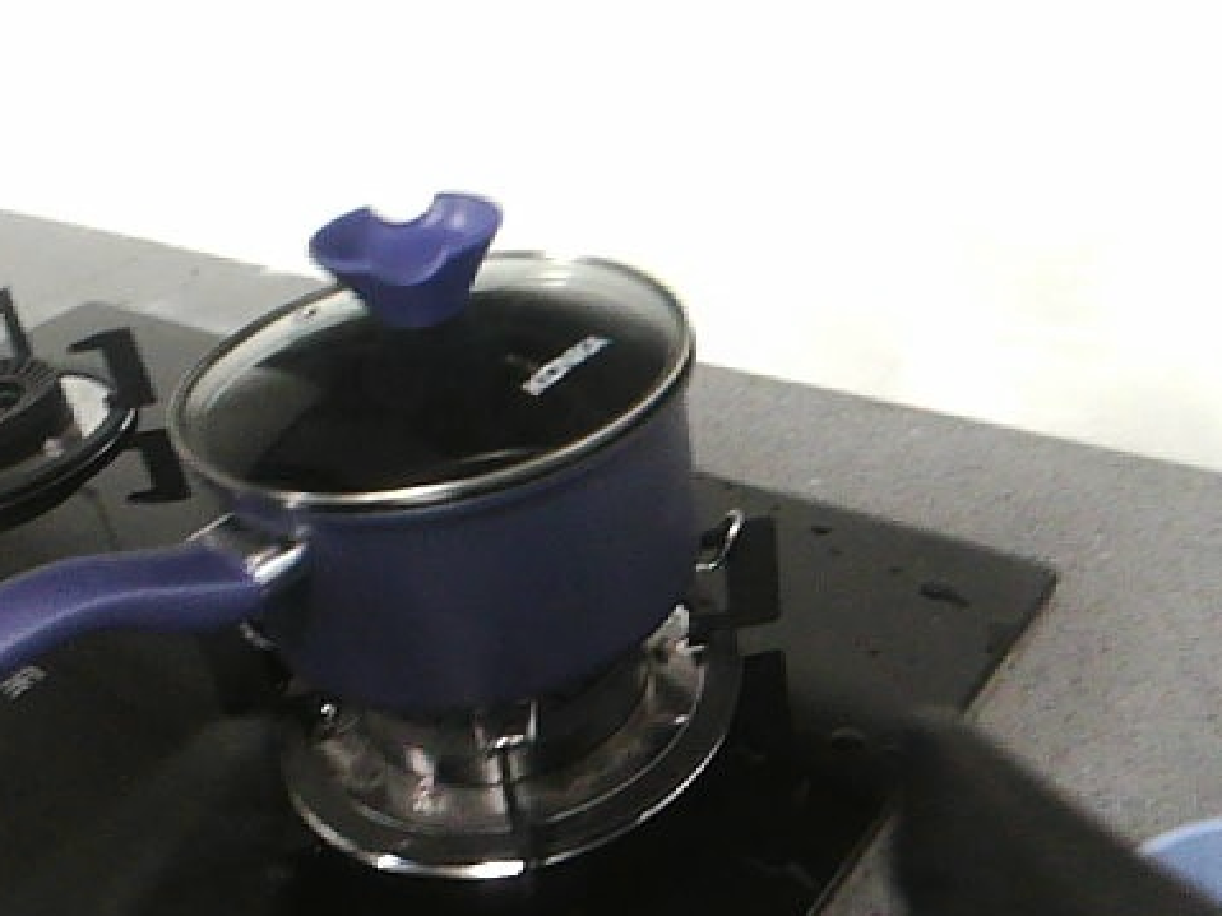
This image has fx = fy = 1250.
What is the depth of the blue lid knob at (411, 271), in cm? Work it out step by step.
Physical size ≈ 3.4 cm
Opposite edges: (402, 222), (422, 327)
Apparent size = √((422 - 402)² + (327 - 222)²) = 107 px
Distance = focal length · physical size / apparent size = 1250 · 3.4 / 107 = 39.7 cm
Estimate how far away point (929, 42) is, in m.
0.535
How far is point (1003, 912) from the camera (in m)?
0.091
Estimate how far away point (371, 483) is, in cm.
35.0
